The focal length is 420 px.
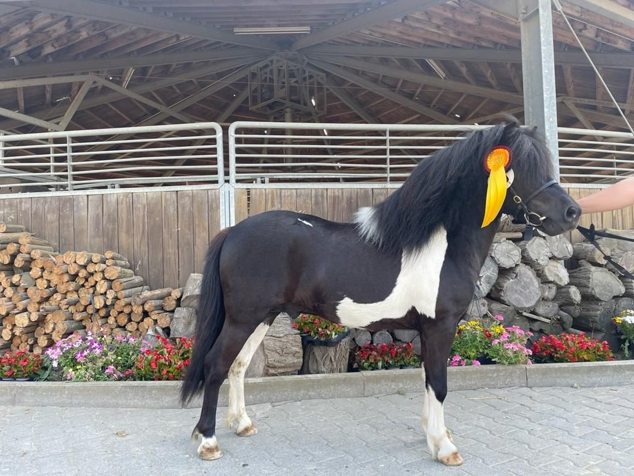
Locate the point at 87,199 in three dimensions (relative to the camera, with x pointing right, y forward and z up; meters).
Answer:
(-2.69, 4.90, 0.45)

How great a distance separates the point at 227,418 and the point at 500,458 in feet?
6.12

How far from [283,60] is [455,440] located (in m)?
8.06

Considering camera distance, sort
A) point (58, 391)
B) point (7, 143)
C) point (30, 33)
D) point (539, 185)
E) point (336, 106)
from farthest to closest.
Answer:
point (336, 106)
point (7, 143)
point (30, 33)
point (58, 391)
point (539, 185)

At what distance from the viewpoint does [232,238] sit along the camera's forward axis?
2941 millimetres

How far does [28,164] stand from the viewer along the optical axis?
4.97 metres

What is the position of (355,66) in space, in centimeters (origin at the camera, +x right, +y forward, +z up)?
(82, 894, 365)

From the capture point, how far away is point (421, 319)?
2697mm

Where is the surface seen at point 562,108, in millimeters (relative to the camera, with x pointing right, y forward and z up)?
(5600, 9547, 2948)

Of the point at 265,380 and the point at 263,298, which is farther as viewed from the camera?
the point at 265,380

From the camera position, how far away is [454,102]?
35.3 ft

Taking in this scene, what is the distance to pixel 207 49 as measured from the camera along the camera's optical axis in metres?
8.48

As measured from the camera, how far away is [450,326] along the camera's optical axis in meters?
2.65

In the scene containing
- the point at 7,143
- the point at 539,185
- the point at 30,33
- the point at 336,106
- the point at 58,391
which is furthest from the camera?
the point at 336,106

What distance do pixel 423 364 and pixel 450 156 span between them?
1360 millimetres

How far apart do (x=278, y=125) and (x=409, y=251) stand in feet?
9.40

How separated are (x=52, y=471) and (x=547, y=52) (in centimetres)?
603

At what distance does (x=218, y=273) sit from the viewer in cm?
296

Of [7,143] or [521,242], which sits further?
[7,143]

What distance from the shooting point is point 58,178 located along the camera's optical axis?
23.1 ft

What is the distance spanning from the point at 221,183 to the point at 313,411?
2.61 metres

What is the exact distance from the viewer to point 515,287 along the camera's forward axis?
4.52 m

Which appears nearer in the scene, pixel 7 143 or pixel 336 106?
pixel 7 143
